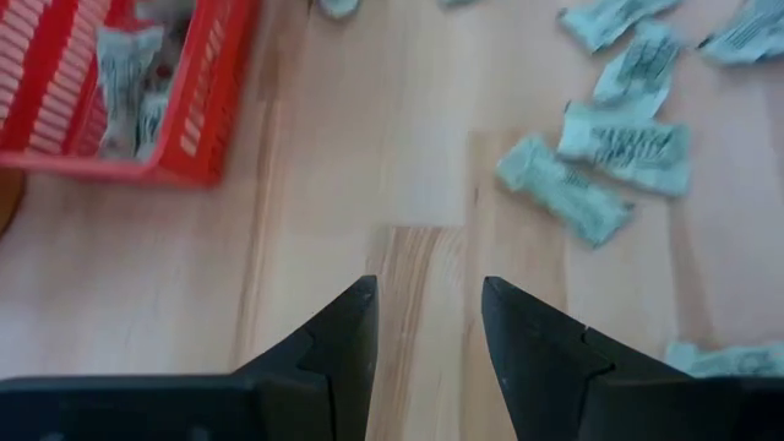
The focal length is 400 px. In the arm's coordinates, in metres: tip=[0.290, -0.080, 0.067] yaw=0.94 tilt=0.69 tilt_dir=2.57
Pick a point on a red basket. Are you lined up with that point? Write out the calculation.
Red basket: pixel (53, 112)
Going straight down, the gripper lands at: (428, 317)
Error right in the picture ~ -0.186 m
Error up in the picture ~ 0.102 m
Picture right, in the arm's axes = (cos(yaw), sin(yaw)) = (cos(0.94), sin(0.94)) = (0.590, 0.808)
Picture up, in the arm's axes = (-sin(yaw), cos(yaw)) = (-0.808, 0.590)
Move = error right * picture right + error up * picture up = -0.186 * (0.590, 0.808) + 0.102 * (-0.808, 0.590) = (-0.192, -0.090) m
Target = tip + move = (0.290, -0.080) + (-0.192, -0.090) = (0.098, -0.170) m
Length of the move = sqrt((-0.192)**2 + (-0.090)**2) = 0.212 m
Lined up (within 0.02 m)? 0.212 >= 0.02, so no
